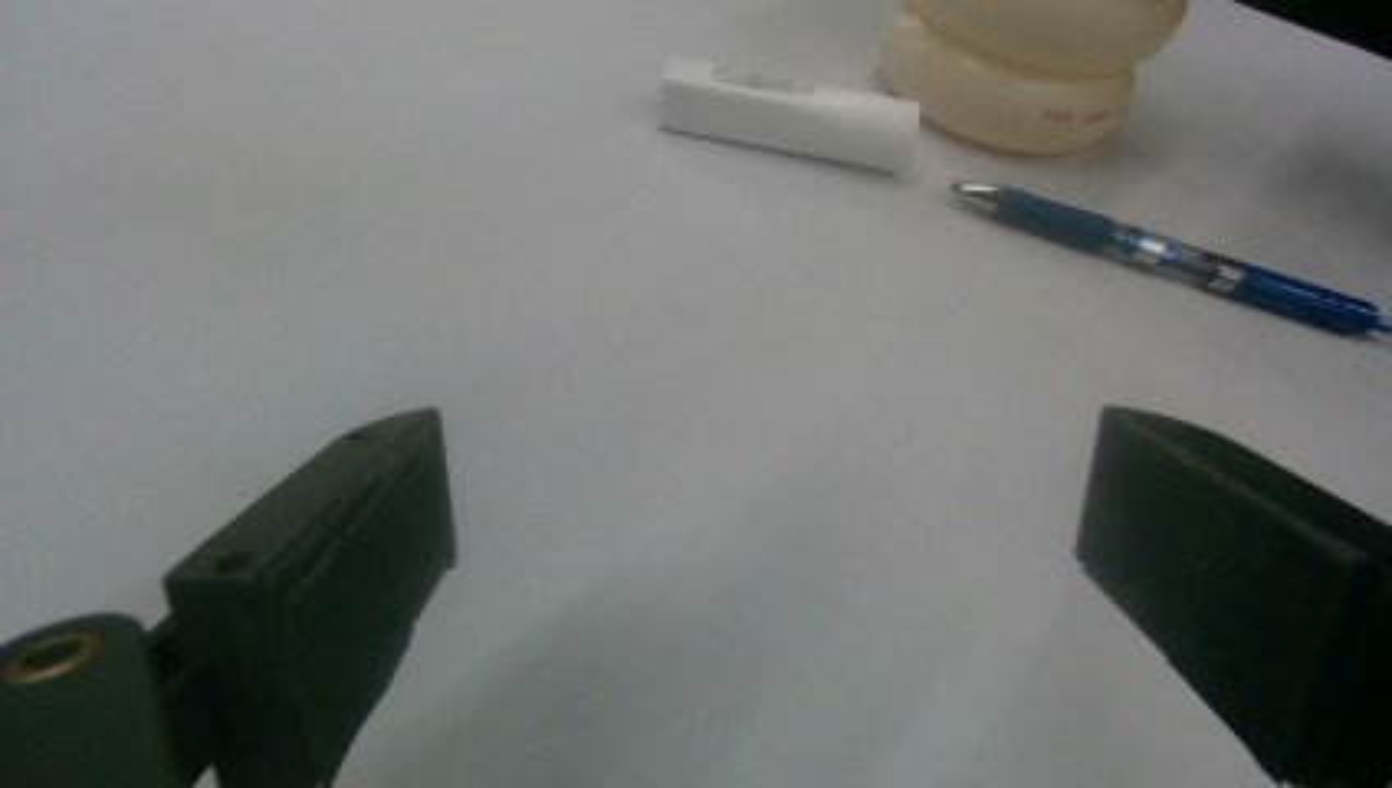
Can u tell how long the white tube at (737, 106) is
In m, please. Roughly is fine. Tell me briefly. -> I'd guess 0.09 meters.
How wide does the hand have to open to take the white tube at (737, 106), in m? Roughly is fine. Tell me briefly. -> I'd estimate 0.02 meters.
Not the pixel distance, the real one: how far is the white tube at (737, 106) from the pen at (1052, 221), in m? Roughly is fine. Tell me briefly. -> Looks like 0.11 meters.
